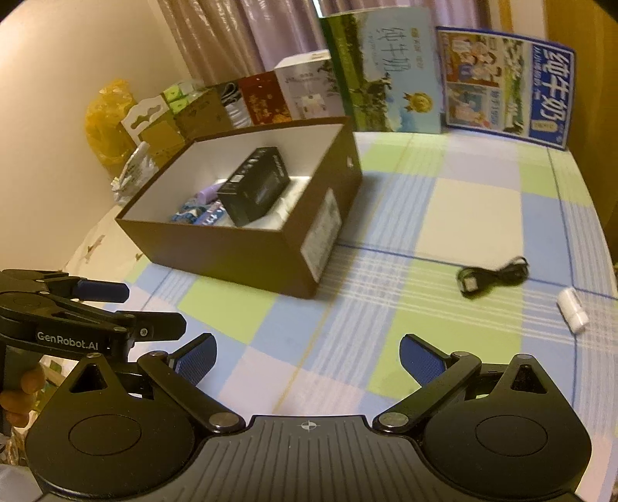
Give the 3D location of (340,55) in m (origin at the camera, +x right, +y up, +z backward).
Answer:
(0.063, 0.408, -0.449)

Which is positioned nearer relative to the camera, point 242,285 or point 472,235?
point 472,235

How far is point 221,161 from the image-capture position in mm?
561

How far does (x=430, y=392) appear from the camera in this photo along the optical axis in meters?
0.067

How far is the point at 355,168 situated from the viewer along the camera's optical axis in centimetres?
42.6

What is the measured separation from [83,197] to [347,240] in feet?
5.456

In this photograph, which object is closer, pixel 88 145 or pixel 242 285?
pixel 242 285

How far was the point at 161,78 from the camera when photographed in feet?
4.844

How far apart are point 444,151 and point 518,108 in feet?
0.648

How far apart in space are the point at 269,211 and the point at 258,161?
8.6 centimetres

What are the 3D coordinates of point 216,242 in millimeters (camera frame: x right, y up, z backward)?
(-104, 27, -320)

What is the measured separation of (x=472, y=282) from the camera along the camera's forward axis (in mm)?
277

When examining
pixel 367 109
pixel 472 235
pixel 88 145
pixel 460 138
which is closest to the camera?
pixel 472 235

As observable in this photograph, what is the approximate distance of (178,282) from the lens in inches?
17.22

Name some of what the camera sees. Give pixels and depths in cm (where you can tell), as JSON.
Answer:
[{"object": "small white cylinder", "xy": [573, 309]}, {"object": "brown open box", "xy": [240, 251], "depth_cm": 31.7}, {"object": "black carton", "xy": [256, 189], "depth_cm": 44.1}, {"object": "coiled black cable", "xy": [493, 276]}]

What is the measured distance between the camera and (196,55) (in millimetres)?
1463

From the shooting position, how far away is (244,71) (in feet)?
4.692

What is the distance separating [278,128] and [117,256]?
1.056 m
